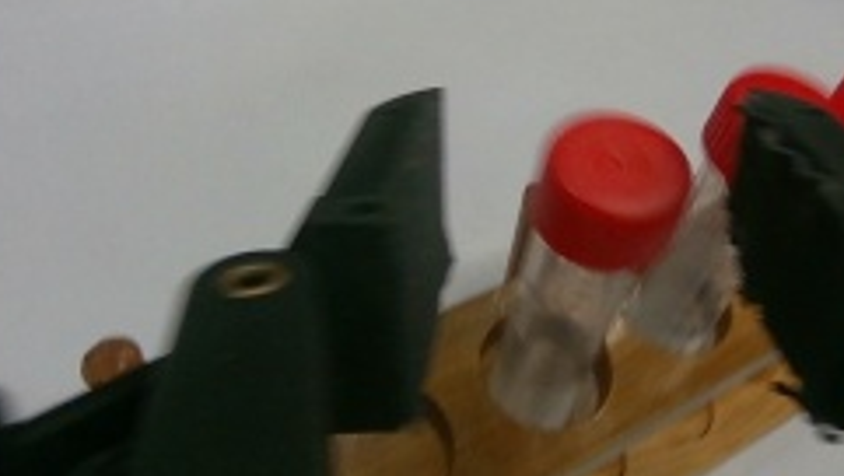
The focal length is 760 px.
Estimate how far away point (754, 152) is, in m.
0.088
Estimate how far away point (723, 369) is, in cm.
14.0
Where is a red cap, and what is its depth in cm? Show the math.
Pixel: (618, 176)
Edges: (587, 263), (635, 120)
Apparent size = sqrt((635 - 587)^2 + (263 - 120)^2) = 151 px
True size: about 1.9 cm
Distance = focal length * true size / apparent size = 760 * 1.9 / 151 = 9.6 cm
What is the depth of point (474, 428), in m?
0.122
